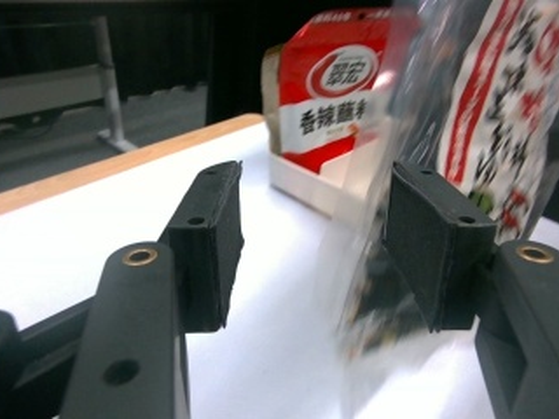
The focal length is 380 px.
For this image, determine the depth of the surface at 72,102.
I'd estimate 1.705 metres.
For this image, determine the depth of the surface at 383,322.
I'd estimate 0.171 metres.
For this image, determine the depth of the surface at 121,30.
I'd estimate 2.098 metres.
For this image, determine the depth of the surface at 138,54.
I'd estimate 2.235 metres.
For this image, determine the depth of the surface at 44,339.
I'd estimate 0.067 metres.
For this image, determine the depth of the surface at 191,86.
I'd estimate 2.588 metres.
